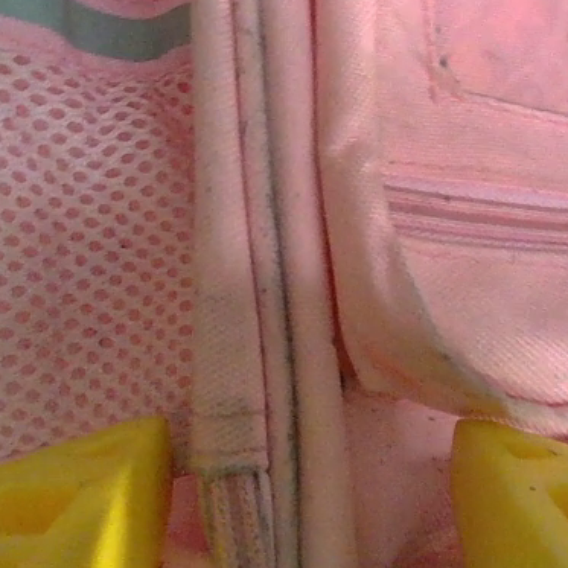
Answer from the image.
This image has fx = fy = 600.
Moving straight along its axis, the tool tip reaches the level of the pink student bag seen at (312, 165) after 1.5 cm.
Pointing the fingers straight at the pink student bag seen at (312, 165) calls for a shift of 0.0 cm to the right and 4.1 cm up.
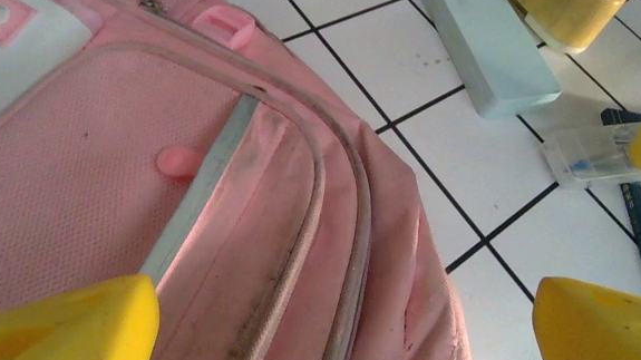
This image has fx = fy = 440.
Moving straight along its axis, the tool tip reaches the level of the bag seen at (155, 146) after 11.3 cm.
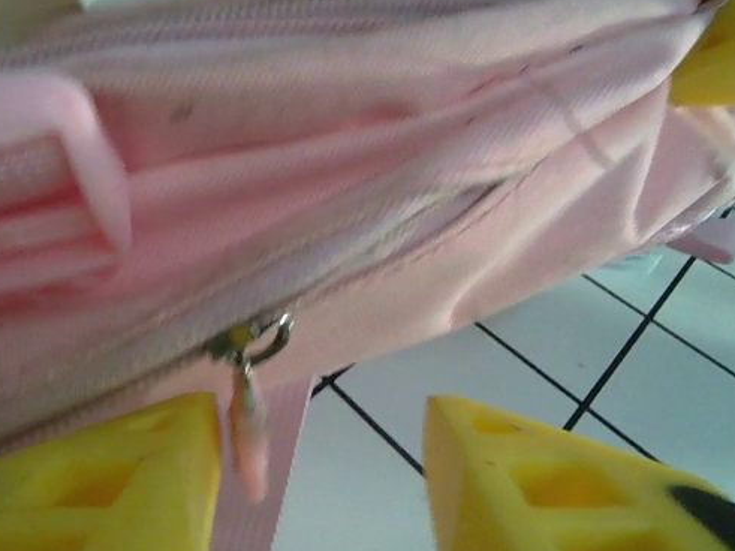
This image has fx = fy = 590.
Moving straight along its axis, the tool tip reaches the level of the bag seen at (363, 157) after 2.2 cm.
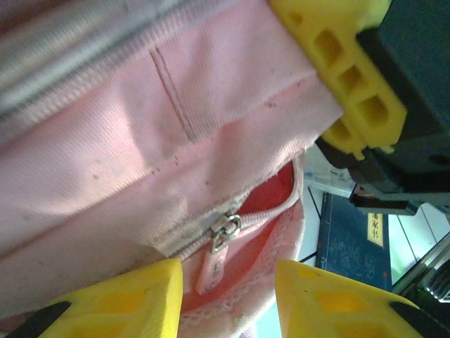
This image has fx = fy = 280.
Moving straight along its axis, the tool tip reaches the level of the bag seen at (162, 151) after 1.0 cm.
